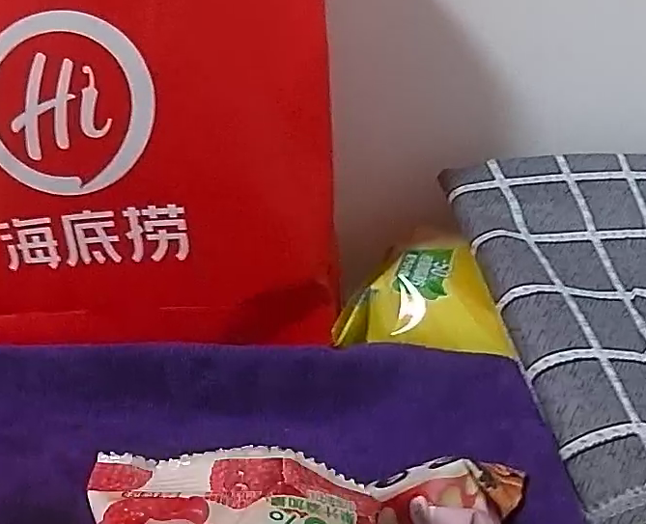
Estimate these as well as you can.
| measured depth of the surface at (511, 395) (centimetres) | 24.1 |
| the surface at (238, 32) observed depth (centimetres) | 22.3 |
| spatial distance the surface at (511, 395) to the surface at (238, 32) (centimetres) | 18.5 |
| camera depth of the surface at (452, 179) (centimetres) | 33.1 |
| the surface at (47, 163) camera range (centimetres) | 24.1 |
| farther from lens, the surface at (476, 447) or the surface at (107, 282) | surface at (107, 282) |
